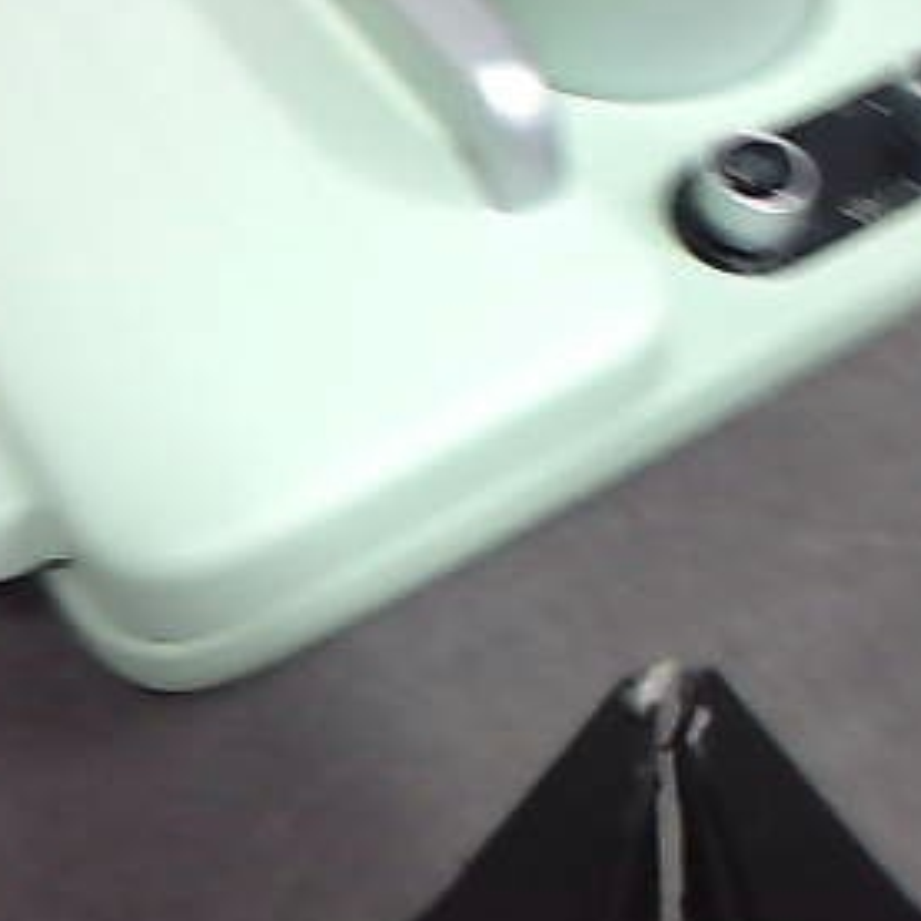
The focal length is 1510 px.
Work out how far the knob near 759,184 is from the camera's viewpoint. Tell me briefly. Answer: 442 mm from the camera.
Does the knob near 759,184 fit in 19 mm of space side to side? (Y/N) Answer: N
